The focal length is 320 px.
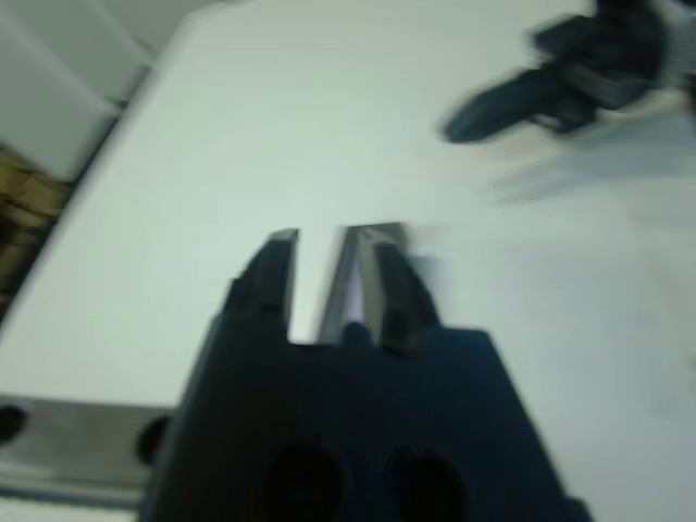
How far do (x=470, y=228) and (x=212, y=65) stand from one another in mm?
626

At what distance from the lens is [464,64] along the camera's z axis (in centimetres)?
35.0

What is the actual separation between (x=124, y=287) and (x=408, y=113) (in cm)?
40.6

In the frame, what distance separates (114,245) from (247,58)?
40.0 cm

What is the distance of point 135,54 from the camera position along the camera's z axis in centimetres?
181.9

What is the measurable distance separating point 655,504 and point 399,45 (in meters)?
0.490

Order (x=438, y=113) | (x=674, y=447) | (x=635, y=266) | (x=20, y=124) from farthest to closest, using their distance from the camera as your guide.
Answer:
(x=20, y=124), (x=438, y=113), (x=635, y=266), (x=674, y=447)

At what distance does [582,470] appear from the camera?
17.0cm

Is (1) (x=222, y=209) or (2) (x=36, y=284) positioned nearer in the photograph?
(1) (x=222, y=209)

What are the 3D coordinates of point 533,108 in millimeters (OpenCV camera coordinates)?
(135, -102, 210)

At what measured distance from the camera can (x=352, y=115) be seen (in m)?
0.387

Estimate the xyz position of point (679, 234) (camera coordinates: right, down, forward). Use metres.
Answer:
(0.227, -0.018, 0.201)

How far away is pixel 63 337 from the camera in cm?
41.8

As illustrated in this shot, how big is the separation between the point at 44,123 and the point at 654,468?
2.409m

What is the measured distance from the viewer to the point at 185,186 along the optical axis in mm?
467

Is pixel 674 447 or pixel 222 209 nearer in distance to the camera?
pixel 674 447

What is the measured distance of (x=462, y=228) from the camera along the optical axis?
26.3cm

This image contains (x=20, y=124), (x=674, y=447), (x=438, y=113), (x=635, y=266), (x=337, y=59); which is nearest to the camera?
(x=674, y=447)

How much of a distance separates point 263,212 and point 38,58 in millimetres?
2037

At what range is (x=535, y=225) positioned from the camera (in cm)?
24.1

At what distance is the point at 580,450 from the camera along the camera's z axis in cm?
17.4

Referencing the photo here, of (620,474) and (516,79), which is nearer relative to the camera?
(620,474)

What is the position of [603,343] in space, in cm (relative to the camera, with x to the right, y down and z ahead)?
(16.6, 4.9, 19.3)
